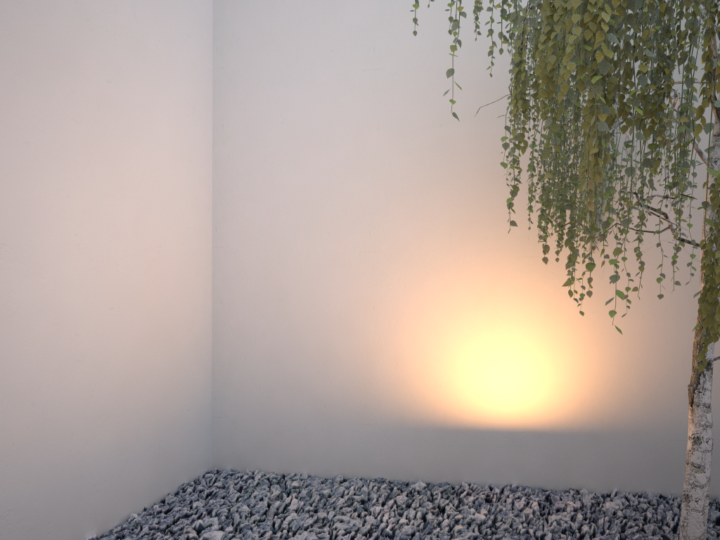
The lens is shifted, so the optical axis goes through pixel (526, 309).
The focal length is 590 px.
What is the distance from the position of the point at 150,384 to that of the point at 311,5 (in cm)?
190

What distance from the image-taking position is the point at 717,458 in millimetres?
2898

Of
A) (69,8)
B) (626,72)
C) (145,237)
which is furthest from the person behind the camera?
(145,237)

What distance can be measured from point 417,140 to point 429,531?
1798 millimetres

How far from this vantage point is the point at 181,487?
2.82 metres

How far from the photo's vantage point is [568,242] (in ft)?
8.07

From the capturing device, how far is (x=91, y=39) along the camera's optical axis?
219 centimetres

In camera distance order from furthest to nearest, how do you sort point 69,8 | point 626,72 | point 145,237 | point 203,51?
point 203,51
point 145,237
point 69,8
point 626,72

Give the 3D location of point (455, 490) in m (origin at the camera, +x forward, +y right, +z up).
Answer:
(2.91, -0.33, -0.89)

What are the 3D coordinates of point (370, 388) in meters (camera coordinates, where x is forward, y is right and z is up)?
(2.99, -0.78, -0.40)

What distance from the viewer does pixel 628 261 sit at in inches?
112

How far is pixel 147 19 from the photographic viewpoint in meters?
2.46

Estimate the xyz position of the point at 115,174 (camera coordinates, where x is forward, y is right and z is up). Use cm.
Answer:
(233, -163, 54)

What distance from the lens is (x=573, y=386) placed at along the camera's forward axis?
9.58 ft

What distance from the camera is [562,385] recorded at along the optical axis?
292 centimetres

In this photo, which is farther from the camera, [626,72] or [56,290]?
[56,290]

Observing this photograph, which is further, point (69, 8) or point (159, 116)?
point (159, 116)

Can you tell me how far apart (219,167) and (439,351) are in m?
1.44

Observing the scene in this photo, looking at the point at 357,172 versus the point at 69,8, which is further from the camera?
the point at 357,172

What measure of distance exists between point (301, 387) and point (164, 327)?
0.68 meters

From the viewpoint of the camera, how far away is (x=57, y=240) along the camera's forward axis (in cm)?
209

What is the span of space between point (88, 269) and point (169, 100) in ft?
2.85

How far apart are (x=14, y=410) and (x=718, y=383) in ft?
9.12
